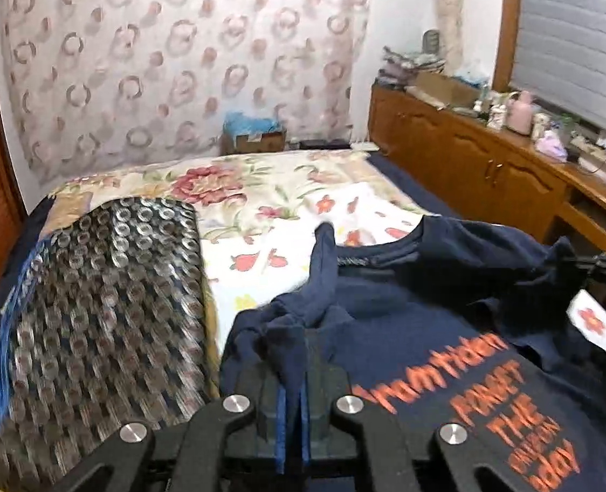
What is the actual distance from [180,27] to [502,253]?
1.929 m

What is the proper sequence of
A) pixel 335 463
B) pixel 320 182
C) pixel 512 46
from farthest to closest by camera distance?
pixel 512 46
pixel 320 182
pixel 335 463

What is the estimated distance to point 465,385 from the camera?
261 millimetres

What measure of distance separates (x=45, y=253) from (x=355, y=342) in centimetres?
32.6

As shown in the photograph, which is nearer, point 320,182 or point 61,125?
point 320,182

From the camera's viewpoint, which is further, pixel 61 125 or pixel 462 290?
pixel 61 125

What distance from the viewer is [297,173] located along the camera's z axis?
1.277 m

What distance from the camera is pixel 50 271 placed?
0.800 feet

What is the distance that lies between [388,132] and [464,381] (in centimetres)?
209.6

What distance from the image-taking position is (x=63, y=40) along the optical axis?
1.217m

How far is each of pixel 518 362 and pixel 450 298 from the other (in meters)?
0.110

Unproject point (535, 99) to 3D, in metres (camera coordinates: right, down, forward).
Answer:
(1.333, -0.850, 1.429)

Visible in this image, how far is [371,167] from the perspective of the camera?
1.411m

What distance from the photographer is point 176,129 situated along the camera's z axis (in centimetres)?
181.2

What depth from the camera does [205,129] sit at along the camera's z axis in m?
1.889

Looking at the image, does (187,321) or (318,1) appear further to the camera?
(318,1)

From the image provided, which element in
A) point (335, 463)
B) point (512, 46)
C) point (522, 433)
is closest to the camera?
point (335, 463)

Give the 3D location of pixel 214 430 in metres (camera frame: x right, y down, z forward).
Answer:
(-0.020, 0.041, 0.065)

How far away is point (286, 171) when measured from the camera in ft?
4.230

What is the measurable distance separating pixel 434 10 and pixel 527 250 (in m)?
2.370

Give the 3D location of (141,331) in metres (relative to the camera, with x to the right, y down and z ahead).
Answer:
(-0.113, 0.059, 0.209)

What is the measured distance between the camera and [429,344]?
0.300m

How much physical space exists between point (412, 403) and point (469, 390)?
6.0cm
